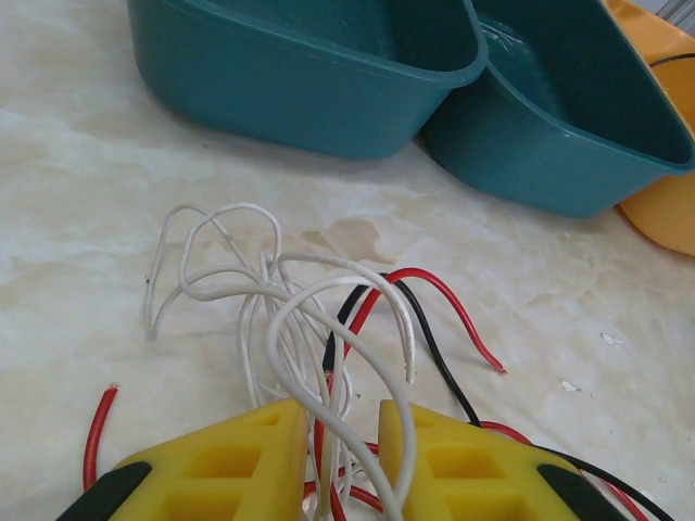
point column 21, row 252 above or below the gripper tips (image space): Above.
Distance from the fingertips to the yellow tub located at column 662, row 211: 0.297 meters.
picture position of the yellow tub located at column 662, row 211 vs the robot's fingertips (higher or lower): Higher.
